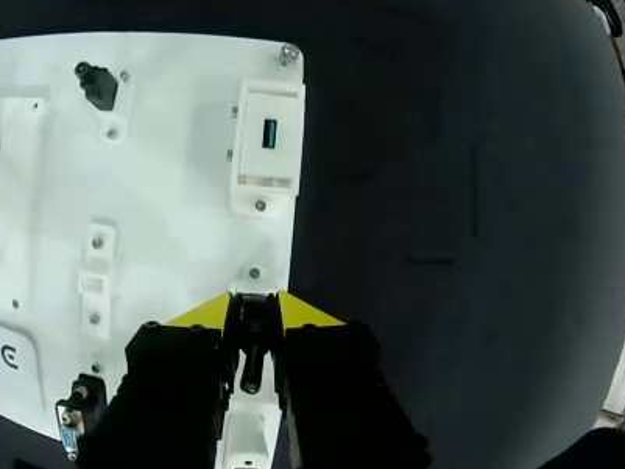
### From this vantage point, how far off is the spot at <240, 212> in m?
Approximately 0.145 m

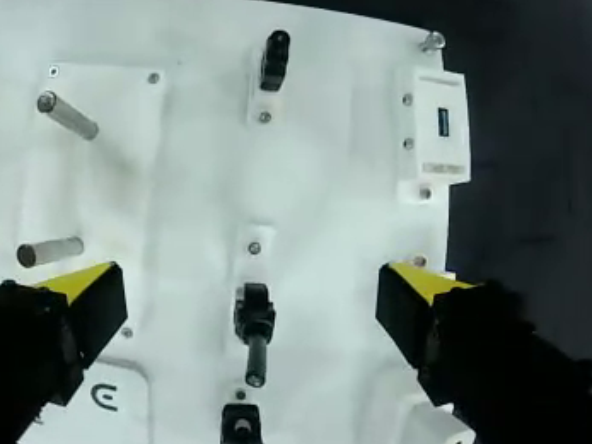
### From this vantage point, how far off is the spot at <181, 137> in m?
Approximately 0.139 m

